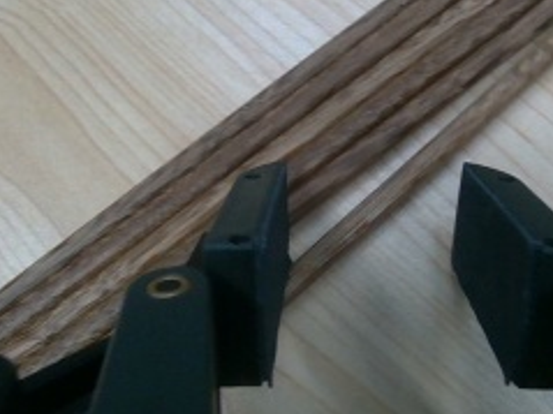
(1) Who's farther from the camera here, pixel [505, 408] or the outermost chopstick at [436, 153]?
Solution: the outermost chopstick at [436, 153]
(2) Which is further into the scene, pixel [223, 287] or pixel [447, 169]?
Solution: pixel [447, 169]
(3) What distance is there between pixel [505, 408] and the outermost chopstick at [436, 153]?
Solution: 5.8 cm
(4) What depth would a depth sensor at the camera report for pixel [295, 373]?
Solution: 10.4 cm
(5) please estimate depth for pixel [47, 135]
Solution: 13.3 cm
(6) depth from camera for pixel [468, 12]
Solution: 12.9 cm
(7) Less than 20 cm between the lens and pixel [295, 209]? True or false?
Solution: true
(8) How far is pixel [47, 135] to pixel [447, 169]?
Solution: 10.1 cm
